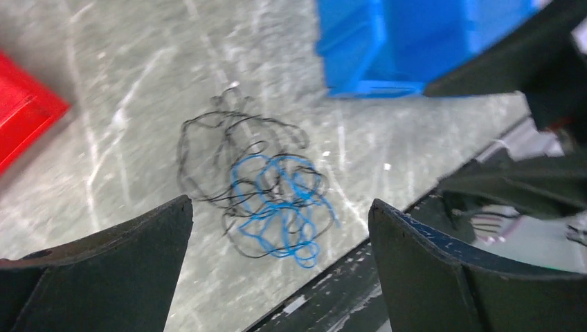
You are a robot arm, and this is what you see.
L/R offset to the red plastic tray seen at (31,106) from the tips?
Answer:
left: 19.1 centimetres
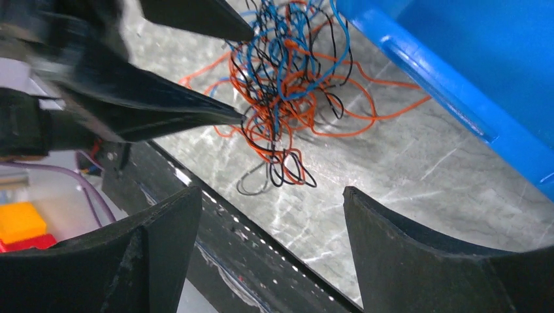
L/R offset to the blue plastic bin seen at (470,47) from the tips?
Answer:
right: 12.6 centimetres
